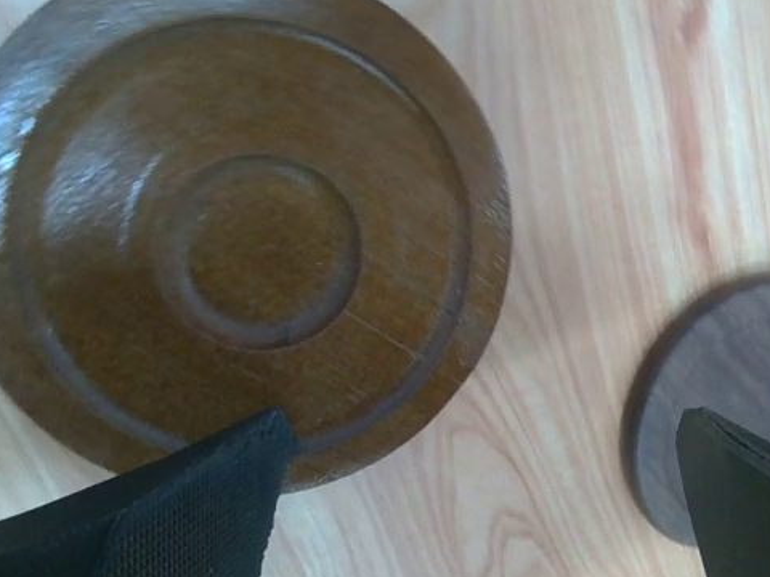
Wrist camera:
the smaller plain dark disc distance along gripper axis:
0.041 meters
the smaller plain dark disc lateral side:
right
